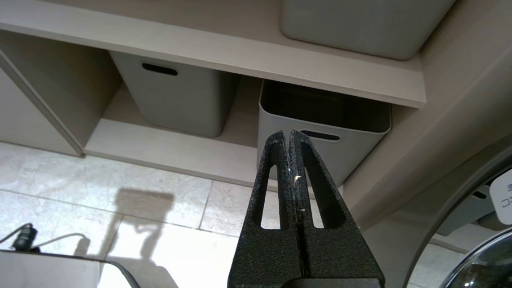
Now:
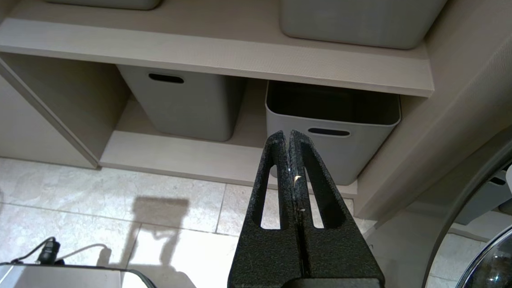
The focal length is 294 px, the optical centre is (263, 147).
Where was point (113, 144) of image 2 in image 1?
[99, 132]
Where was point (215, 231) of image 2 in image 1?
[198, 227]
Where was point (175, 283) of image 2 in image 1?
[154, 277]
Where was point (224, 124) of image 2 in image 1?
[214, 120]
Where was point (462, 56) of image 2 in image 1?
[455, 71]
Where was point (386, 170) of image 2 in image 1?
[373, 177]
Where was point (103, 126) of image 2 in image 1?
[90, 113]
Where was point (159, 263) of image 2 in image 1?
[139, 256]
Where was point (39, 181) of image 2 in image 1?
[18, 165]
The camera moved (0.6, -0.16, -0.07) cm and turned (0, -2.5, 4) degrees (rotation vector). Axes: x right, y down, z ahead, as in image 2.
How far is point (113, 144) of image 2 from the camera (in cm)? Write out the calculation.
Same point in image 1: (99, 132)
Lens distortion: small
With the camera's turn undone = (99, 132) rotated by (0, 2.5, -4) degrees = (115, 143)
Parallax in x = 115 - 113 = 2 px, too small to triangulate
Depth ≈ 84.3 cm
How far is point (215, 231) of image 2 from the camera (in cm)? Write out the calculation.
Same point in image 1: (198, 227)
Lens distortion: small
With the camera's turn undone = (198, 227) rotated by (0, 2.5, -4) degrees = (217, 230)
Parallax in x = 217 - 215 = 2 px, too small to triangulate
Depth ≈ 76.4 cm
